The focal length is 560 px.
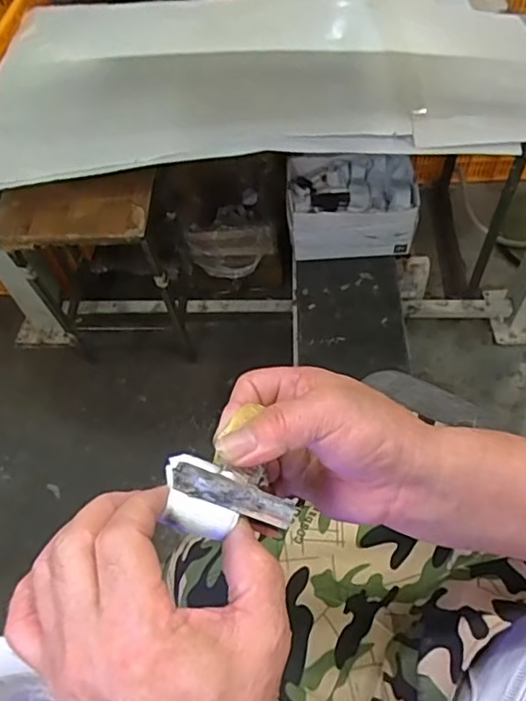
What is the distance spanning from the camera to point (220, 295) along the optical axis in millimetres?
1697

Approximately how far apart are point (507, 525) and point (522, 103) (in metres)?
1.014

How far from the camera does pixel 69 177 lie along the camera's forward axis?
1.152 m

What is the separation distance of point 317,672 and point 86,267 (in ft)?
4.548

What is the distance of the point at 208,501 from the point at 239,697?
3.38 inches

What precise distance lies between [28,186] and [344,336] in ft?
2.481

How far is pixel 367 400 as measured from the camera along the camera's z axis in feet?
0.998

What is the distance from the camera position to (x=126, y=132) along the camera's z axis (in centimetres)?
116.6

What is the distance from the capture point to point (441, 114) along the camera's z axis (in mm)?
1044

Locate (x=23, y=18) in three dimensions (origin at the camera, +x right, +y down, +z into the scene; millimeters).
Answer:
(-633, -878, 1486)

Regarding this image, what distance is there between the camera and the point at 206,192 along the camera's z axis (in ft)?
5.681

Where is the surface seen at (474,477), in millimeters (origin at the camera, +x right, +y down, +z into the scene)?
(115, 69, 305)

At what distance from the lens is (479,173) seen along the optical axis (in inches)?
72.63

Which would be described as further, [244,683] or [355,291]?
[355,291]

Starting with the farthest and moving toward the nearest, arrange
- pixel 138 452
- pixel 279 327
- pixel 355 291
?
pixel 279 327, pixel 138 452, pixel 355 291

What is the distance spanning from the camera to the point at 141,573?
0.232 metres

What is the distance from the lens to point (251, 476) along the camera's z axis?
11.68 inches

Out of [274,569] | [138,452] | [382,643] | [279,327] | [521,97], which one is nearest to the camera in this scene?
[274,569]

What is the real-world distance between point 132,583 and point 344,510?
5.38 inches

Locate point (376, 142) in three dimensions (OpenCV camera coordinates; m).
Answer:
(0.215, -0.395, 1.069)

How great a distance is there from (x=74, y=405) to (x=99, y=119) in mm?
790

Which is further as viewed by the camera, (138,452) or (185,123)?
(138,452)

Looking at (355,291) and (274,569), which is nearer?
(274,569)
